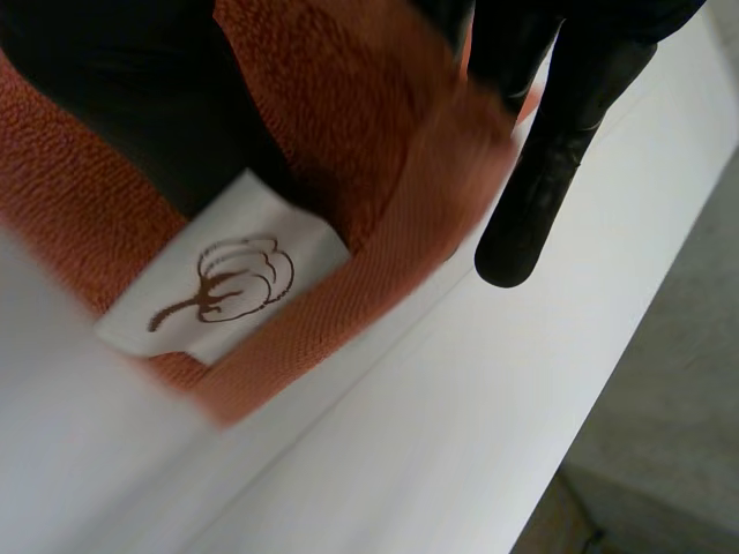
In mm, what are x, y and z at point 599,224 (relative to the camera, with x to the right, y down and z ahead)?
(169, -35, 326)

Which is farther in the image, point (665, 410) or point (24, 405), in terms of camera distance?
point (665, 410)

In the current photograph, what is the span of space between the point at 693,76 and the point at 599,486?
1.081 metres

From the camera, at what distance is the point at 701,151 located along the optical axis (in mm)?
460

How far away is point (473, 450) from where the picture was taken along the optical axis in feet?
0.747

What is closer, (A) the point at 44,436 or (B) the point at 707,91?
(A) the point at 44,436

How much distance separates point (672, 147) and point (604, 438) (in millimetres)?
873

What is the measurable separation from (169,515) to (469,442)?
0.140 m

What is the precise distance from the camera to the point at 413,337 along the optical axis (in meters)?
0.218

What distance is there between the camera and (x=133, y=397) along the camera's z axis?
152 mm

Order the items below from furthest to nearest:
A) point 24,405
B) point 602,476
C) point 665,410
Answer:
1. point 602,476
2. point 665,410
3. point 24,405

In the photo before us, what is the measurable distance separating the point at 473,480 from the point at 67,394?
182mm

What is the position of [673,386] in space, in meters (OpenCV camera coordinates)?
(0.588, 0.215, 0.859)

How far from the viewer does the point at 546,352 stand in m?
0.271

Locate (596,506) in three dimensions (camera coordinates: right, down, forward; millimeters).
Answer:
(638, 644, 1244)

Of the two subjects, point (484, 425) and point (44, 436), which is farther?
point (484, 425)

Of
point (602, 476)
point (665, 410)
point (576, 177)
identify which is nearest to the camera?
point (576, 177)

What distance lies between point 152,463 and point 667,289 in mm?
843

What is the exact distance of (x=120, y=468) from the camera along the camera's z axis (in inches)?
5.78

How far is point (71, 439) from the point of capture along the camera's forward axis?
0.141m

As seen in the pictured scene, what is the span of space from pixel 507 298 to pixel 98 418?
20.4 centimetres

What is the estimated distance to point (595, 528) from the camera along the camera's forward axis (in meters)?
1.298

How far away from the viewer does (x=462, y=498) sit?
0.220 meters
